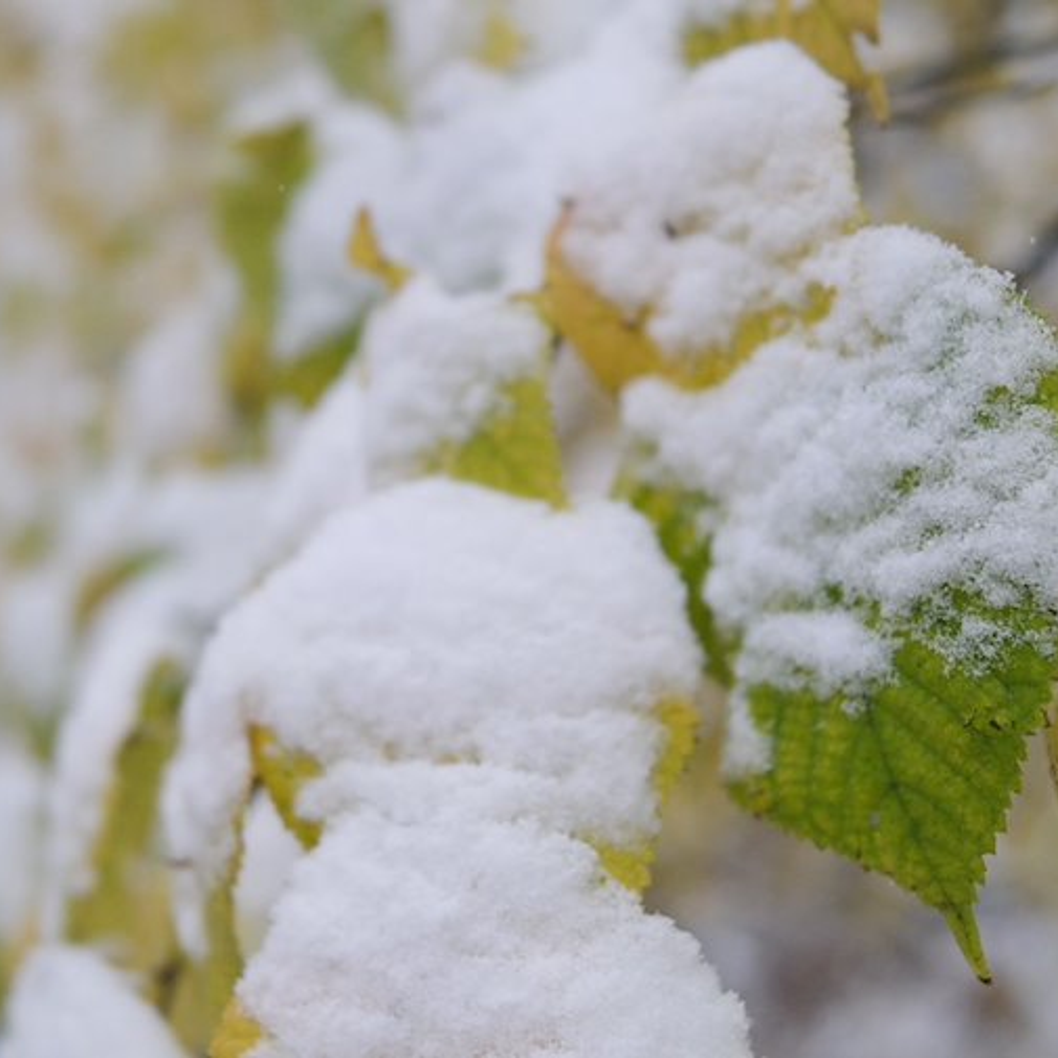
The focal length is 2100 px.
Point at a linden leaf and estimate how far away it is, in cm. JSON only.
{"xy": [889, 556], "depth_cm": 29.2}
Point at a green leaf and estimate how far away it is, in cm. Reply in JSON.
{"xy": [130, 843], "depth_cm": 42.9}
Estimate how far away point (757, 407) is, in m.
0.32
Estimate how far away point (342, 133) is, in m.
0.55
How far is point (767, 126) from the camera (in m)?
0.33
